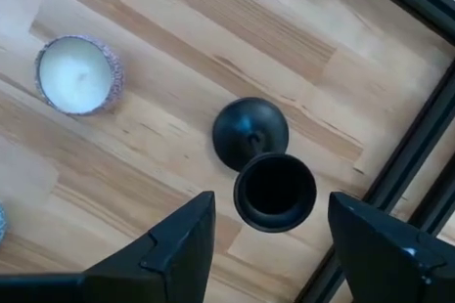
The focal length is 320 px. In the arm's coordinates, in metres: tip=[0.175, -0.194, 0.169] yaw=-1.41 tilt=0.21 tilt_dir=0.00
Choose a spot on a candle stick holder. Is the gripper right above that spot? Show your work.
Candle stick holder: at (261, 172)
Where the gripper would land: (271, 183)
Offset right in the image ≈ -0.004 m
Offset up in the image ≈ 0.005 m
Image right, in the arm's axes = (cos(yaw), sin(yaw)) = (cos(-1.41), sin(-1.41)) = (0.160, -0.987)
Image up, in the arm's axes = (-sin(yaw), cos(yaw)) = (0.987, 0.160)
Move = offset right * image right + offset up * image up = -0.004 * (0.160, -0.987) + 0.005 * (0.987, 0.160) = (0.004, 0.005) m
Target = tip + move = (0.175, -0.194) + (0.004, 0.005) = (0.179, -0.189) m
Length of the move = sqrt(0.004^2 + 0.005^2) = 0.006 m
Lined up (within 0.02 m)? 0.006 < 0.02, so yes
